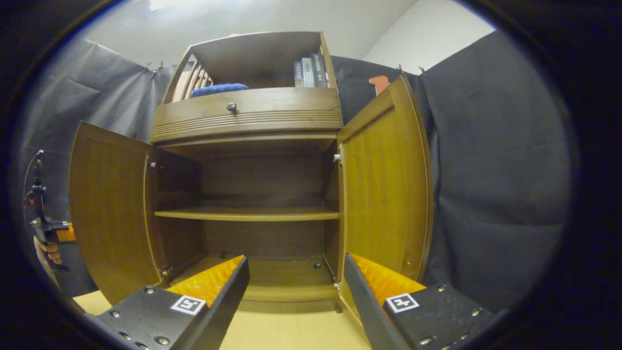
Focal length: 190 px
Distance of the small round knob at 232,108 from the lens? 16.1in.
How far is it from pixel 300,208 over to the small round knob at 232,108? 16.1in.
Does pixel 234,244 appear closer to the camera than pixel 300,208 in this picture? No.
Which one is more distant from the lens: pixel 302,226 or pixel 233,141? Pixel 302,226.
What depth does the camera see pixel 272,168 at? 29.6in.
